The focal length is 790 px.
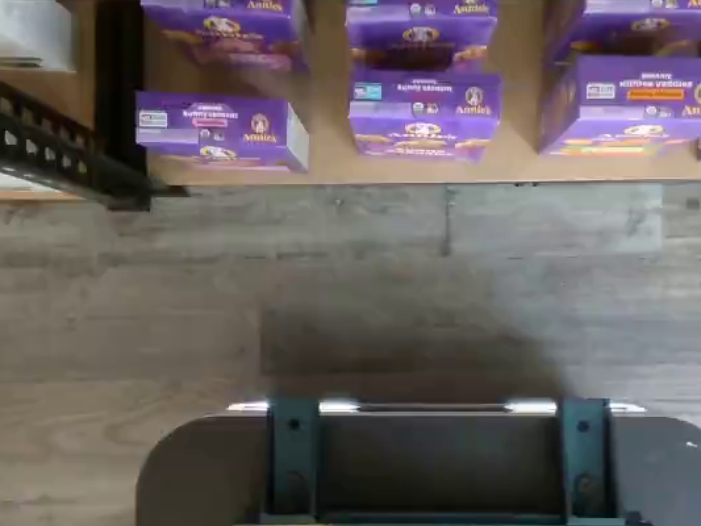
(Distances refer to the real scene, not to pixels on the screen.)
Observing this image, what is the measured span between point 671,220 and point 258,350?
54.7 cm

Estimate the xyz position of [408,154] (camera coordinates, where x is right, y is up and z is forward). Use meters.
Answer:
(0.066, 0.124, 0.907)

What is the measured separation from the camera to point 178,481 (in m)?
0.68

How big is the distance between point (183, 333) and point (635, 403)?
58.2 centimetres

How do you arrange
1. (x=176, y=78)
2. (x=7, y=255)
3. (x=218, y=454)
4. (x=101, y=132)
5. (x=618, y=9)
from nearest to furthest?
(x=218, y=454), (x=618, y=9), (x=101, y=132), (x=176, y=78), (x=7, y=255)

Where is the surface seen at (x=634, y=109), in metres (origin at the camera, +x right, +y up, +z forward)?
(0.259, 0.140, 0.724)

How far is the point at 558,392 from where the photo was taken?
0.99m

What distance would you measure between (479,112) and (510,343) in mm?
368

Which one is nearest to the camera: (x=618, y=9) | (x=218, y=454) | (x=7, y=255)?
(x=218, y=454)

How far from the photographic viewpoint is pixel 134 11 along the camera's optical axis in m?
0.94

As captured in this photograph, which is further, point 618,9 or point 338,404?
point 618,9

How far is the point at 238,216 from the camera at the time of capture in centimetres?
102.3

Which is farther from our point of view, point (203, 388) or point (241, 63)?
point (203, 388)

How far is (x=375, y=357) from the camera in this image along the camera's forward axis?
3.304ft

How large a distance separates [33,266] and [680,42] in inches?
31.96

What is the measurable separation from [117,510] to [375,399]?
0.36m

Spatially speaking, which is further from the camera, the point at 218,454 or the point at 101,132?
the point at 101,132

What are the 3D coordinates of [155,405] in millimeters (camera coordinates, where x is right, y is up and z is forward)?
(-249, -183, 1022)

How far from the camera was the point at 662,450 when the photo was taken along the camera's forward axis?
65.4 cm

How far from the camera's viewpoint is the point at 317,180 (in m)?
0.95

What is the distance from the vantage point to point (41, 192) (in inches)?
38.06

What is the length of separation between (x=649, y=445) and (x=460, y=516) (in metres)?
0.17

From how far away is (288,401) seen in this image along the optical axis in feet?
2.15
